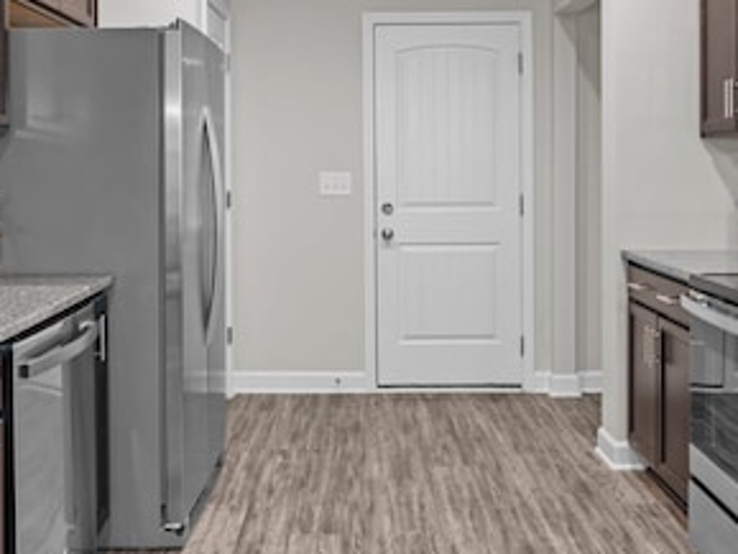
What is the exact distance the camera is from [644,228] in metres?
4.04

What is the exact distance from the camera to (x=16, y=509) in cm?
238

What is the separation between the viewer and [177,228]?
3.12 m

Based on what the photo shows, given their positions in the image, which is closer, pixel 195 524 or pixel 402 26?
pixel 195 524

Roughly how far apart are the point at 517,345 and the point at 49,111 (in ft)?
10.6

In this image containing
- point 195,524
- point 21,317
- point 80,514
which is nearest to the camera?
point 21,317

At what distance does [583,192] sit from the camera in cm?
541

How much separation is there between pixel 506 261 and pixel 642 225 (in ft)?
4.78

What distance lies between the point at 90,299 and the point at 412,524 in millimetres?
1434

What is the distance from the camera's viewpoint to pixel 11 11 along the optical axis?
10.9ft

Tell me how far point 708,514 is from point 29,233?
236cm

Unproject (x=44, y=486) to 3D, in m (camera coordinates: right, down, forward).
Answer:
(-0.86, 0.55, 2.58)

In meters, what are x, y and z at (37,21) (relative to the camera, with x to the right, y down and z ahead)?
(-1.26, -0.97, 3.51)

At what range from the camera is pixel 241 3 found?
523 cm

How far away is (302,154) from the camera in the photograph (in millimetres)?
5351

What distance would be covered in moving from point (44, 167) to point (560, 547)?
2.15m

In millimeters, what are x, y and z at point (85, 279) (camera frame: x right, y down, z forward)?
(-906, 4, 3029)

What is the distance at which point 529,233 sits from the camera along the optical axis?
17.7 ft

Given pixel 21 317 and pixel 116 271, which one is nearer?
pixel 21 317

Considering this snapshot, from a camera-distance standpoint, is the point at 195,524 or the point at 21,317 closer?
the point at 21,317

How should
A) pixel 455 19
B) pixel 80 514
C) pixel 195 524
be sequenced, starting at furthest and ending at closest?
1. pixel 455 19
2. pixel 195 524
3. pixel 80 514

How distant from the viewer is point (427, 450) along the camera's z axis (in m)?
4.43

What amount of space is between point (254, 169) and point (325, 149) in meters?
0.42
